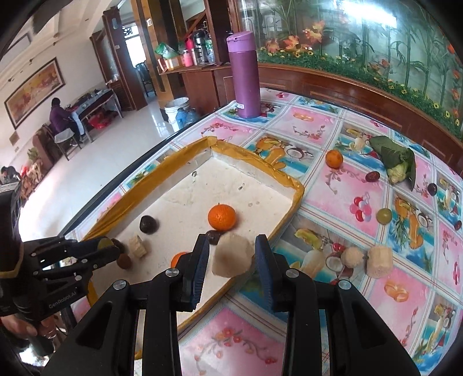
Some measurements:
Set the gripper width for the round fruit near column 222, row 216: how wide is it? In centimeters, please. 3.4 centimeters or so.
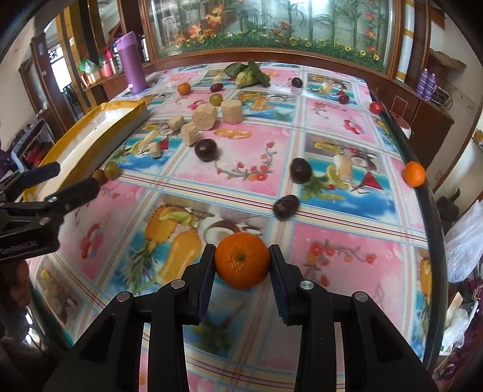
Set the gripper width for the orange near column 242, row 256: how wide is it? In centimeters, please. 3.2 centimeters or so.
